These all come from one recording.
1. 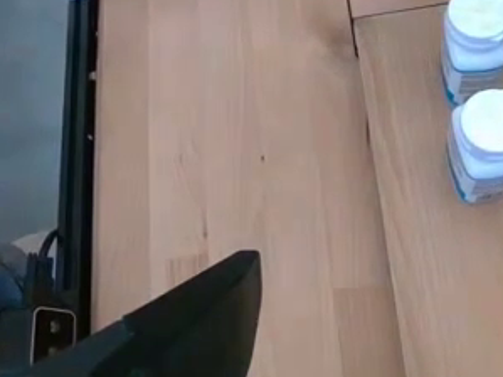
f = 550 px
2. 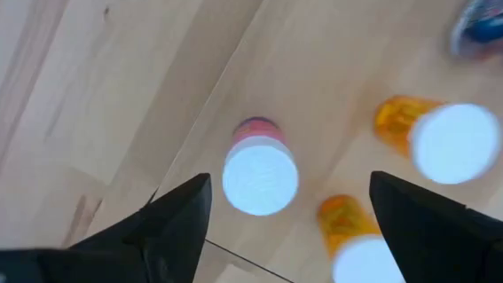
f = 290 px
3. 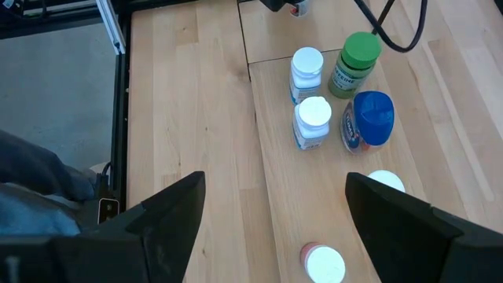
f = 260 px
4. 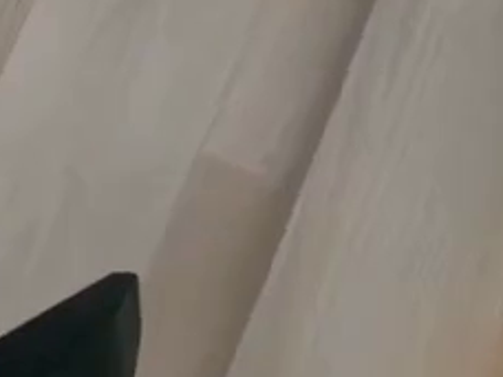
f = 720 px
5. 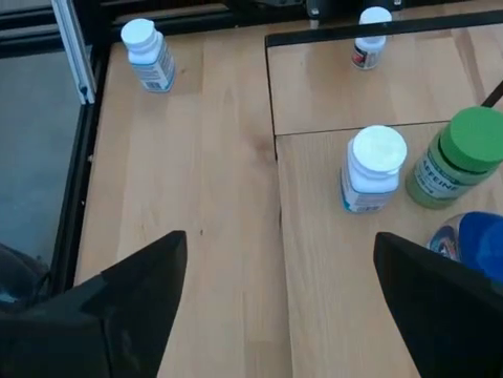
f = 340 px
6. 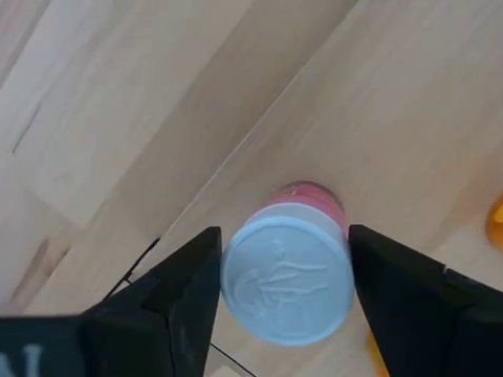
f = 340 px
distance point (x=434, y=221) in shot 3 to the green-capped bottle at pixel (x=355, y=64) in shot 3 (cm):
29.3
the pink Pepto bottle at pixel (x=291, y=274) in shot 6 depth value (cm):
9.1
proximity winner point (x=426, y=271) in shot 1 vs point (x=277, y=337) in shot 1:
point (x=426, y=271) in shot 1
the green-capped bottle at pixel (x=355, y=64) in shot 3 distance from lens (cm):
31.9
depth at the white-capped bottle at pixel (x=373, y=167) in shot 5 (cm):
25.1
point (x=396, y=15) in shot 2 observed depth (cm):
20.2
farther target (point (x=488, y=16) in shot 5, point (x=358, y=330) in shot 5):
point (x=358, y=330) in shot 5
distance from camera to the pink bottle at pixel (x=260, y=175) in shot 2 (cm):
14.7
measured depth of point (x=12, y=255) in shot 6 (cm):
24.8
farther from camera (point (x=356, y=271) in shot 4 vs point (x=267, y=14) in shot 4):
point (x=267, y=14) in shot 4
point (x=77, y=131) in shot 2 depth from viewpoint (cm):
26.8
